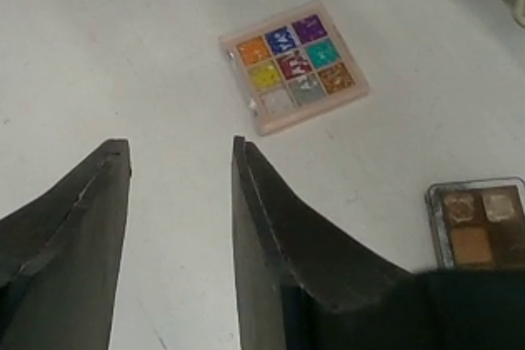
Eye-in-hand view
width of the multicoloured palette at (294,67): 7 centimeters.
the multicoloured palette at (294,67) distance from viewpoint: 40 centimeters.
